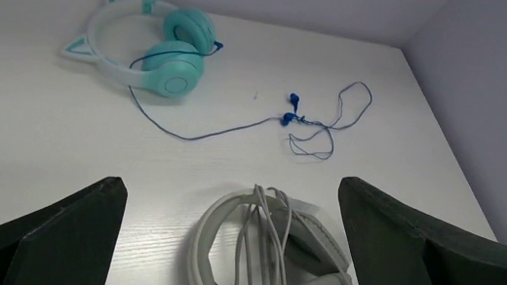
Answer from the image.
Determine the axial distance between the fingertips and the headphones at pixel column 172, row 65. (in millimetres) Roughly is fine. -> Around 329 millimetres to go.
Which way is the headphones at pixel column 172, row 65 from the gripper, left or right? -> For the headphones at pixel column 172, row 65, it's left.
